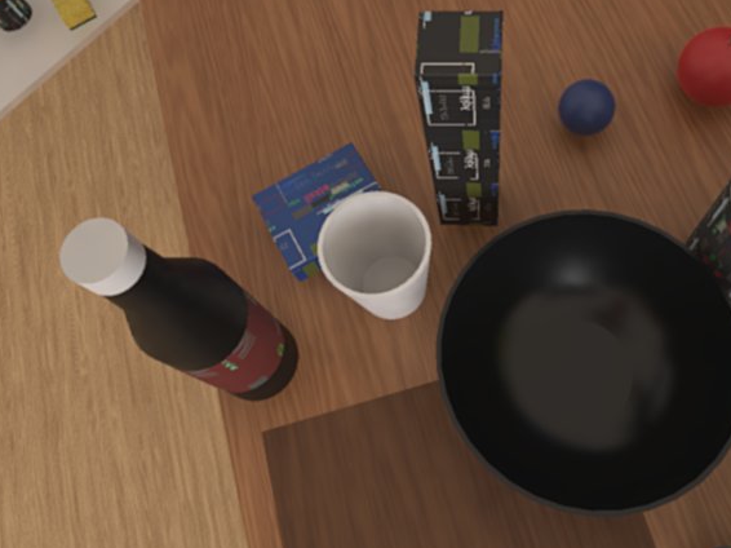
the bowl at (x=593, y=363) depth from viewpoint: 48 centimeters
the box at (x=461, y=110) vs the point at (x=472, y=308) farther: the point at (x=472, y=308)
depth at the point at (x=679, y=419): 44 centimeters
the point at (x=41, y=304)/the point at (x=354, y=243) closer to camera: the point at (x=354, y=243)
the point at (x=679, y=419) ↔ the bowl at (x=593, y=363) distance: 7 centimeters
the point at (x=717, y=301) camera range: 42 centimeters
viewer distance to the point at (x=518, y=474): 43 centimeters
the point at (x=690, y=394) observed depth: 44 centimeters
